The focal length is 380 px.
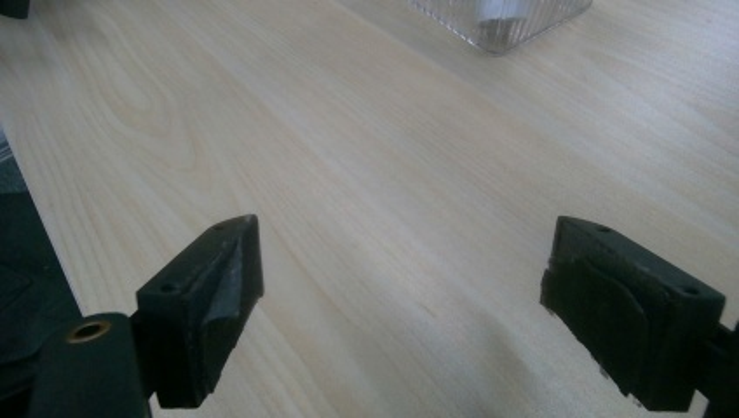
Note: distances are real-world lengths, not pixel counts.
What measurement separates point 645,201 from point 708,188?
0.026 m

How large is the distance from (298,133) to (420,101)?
0.062 m

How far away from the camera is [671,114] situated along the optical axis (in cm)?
17.2

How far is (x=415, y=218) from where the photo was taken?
15.3 cm

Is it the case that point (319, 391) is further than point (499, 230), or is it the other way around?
point (499, 230)

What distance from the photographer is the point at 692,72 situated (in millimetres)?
185

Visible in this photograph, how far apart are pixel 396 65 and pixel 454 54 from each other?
32mm

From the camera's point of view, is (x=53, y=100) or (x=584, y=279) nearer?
(x=584, y=279)

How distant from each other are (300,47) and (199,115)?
0.226 feet

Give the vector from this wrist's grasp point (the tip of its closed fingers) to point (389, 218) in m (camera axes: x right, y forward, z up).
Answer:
(0.000, 0.041, 0.003)

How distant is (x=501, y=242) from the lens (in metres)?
0.145

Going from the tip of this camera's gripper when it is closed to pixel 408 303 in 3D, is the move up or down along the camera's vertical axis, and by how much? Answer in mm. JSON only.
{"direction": "down", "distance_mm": 27}

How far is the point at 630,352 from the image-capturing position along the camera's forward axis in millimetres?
70

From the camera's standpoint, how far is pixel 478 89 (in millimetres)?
189

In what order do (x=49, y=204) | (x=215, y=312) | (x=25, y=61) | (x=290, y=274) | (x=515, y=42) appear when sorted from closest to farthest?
(x=215, y=312) → (x=290, y=274) → (x=49, y=204) → (x=515, y=42) → (x=25, y=61)

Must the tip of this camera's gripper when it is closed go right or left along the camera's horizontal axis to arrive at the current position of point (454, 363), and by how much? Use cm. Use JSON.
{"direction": "right", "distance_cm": 1.9}

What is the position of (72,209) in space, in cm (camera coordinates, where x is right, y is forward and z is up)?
(-13.2, 16.7, -0.1)

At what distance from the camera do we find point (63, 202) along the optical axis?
0.170 metres

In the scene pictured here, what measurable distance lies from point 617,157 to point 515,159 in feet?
0.142

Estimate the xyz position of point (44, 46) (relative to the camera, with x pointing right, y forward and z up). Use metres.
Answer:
(-0.202, 0.235, 0.102)

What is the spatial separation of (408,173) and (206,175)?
9.1 centimetres

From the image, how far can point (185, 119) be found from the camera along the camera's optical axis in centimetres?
19.2

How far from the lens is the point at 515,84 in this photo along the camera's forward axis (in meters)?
0.189

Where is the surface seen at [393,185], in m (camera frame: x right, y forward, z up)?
(0.010, 0.162, 0.010)

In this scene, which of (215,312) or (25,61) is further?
(25,61)

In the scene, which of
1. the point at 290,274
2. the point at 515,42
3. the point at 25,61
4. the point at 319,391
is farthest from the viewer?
the point at 25,61

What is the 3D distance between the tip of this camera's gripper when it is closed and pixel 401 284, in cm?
3.4
